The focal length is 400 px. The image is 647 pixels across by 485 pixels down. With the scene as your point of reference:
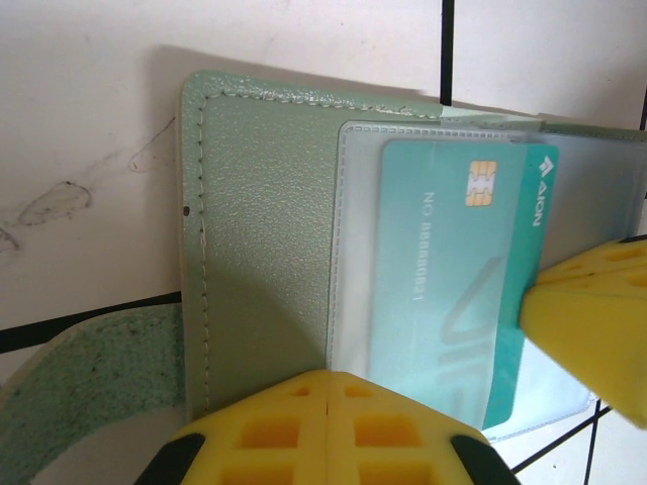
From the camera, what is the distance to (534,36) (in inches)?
4.23

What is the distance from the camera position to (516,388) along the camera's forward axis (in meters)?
0.12

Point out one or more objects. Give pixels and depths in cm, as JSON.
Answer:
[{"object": "flat grey-green card holder", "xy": [263, 232], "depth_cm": 7.7}, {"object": "smooth teal plastic card", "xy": [446, 292], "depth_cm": 10.1}, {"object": "white tiled tabletop", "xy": [91, 101], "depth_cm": 6.2}]

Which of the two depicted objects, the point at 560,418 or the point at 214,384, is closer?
the point at 214,384

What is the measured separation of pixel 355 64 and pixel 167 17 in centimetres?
3.7

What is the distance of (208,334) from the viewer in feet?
0.25

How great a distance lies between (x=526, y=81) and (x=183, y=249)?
0.10 m

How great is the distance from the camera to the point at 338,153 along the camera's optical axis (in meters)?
0.08

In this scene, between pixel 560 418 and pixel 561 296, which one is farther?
pixel 560 418

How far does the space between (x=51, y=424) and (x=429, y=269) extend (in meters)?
0.08

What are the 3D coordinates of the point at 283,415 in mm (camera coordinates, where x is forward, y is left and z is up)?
(71, 7, -30)

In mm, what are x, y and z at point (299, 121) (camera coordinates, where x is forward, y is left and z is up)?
(75, 4, 23)

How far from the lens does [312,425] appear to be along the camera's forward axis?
6.7 centimetres

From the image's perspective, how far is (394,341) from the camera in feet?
0.32

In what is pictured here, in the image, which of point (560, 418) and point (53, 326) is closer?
point (53, 326)

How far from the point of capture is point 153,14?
2.52 inches

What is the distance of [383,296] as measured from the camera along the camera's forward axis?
3.69 inches

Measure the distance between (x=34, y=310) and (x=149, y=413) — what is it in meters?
0.03
